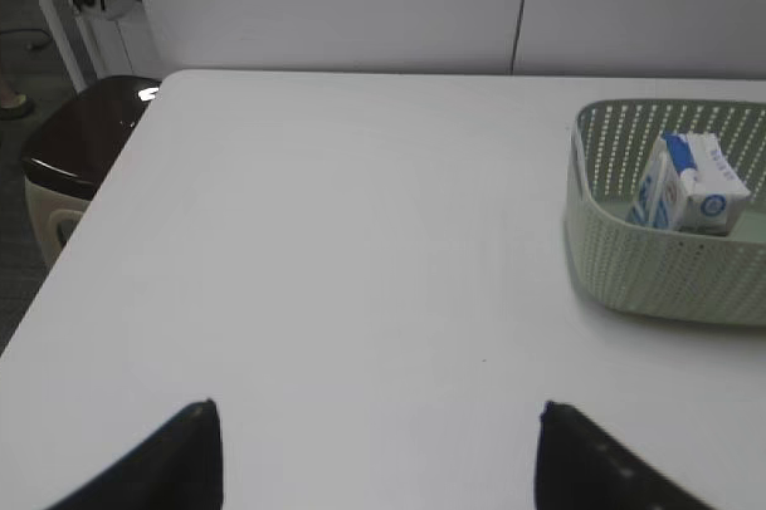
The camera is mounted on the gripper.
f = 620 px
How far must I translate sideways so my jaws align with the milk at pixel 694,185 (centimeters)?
Right by 19.2 centimeters.
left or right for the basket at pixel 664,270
Right.
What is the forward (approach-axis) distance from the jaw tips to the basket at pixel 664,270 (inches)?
~9.7 inches.
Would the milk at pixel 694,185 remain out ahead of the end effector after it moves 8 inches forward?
Yep.
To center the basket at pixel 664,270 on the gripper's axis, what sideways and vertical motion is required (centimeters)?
Right by 17.3 centimeters and down by 5.0 centimeters.
